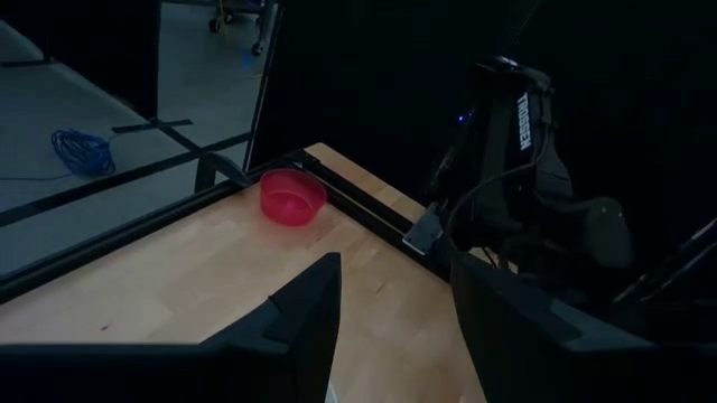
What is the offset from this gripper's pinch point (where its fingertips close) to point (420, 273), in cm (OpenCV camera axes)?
(9.7, 10.5, 54.4)

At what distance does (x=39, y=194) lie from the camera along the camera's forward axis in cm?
145.5

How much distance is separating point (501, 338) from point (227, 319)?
0.44 meters

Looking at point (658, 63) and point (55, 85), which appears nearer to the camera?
point (658, 63)

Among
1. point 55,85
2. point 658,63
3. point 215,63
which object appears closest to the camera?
point 658,63

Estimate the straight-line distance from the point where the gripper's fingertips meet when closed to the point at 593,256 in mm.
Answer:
359

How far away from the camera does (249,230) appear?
58.1 centimetres

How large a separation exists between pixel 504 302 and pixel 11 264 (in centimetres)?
165.0

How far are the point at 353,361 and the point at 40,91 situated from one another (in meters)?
2.43

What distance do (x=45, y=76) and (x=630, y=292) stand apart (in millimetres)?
3064

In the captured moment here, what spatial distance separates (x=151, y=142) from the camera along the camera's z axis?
1937 millimetres

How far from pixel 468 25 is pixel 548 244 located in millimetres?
847

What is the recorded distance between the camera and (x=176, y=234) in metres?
0.52

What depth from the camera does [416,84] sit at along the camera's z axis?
3.838 ft

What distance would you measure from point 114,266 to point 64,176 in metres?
1.51

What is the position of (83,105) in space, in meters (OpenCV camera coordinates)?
(-1.538, -0.550, 1.986)

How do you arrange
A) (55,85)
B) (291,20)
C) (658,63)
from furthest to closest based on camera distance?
(55,85) → (291,20) → (658,63)

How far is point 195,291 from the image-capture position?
466 mm

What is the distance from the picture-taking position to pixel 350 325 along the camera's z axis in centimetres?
51.2

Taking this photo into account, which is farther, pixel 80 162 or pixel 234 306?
pixel 80 162

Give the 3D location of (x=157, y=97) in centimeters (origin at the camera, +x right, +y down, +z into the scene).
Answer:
(-118.5, -62.3, 209.3)

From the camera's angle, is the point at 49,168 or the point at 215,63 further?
the point at 215,63

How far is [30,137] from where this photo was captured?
167.6 cm

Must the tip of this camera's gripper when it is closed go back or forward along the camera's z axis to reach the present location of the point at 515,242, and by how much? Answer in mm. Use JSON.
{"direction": "forward", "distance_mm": 364}

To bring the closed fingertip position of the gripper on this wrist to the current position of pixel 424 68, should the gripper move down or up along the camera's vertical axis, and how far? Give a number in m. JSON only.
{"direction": "up", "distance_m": 0.450}

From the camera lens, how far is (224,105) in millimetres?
2488

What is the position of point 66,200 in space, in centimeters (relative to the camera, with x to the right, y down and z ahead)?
(-121.0, -1.7, 147.3)
